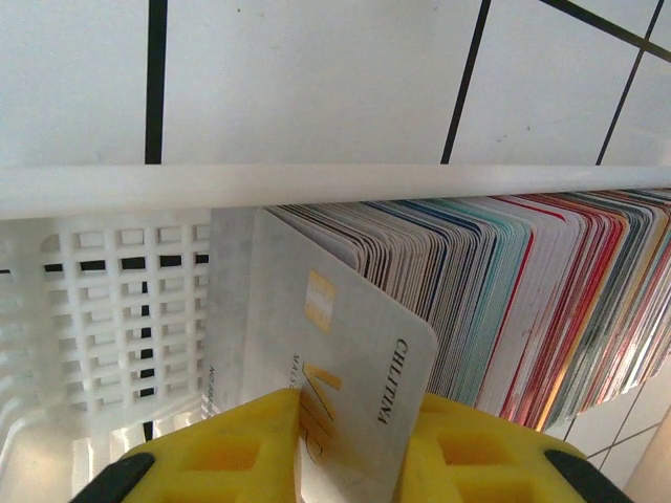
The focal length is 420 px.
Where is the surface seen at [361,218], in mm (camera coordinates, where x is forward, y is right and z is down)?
(84, 5, -8)

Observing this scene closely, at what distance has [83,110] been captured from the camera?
9.5 centimetres

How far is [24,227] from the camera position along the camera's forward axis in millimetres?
98

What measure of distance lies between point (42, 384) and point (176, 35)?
100 mm

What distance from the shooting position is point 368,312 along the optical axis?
2.60 inches

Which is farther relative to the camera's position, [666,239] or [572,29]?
[572,29]

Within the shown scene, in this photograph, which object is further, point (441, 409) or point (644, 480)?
point (644, 480)

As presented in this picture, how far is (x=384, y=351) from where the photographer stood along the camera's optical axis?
0.065 meters

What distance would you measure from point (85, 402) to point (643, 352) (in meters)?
0.204

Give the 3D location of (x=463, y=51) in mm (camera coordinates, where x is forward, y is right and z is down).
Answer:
(139, 43, -69)

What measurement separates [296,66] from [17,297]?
0.094 m

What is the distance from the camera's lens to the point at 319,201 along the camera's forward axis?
89mm

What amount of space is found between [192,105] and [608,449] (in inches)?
18.08

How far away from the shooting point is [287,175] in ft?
0.275

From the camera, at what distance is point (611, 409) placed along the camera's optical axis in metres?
0.345

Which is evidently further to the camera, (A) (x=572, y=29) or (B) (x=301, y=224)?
(A) (x=572, y=29)

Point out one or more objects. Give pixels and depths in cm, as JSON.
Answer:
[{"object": "credit cards", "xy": [503, 304], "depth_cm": 10.2}, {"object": "end card", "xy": [346, 347], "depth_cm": 7.2}, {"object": "lattice end wall", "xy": [116, 315], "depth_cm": 11.7}]

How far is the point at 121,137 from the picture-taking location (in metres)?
0.101
